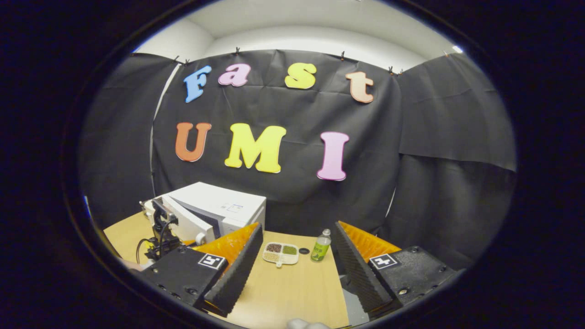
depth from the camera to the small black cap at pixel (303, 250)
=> Maybe 589 mm.
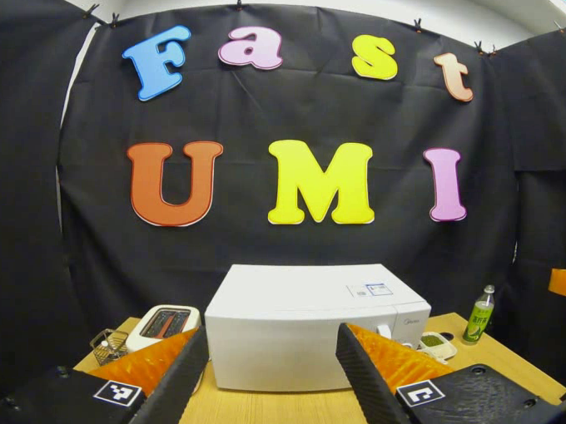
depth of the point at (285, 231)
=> Maybe 809 mm.
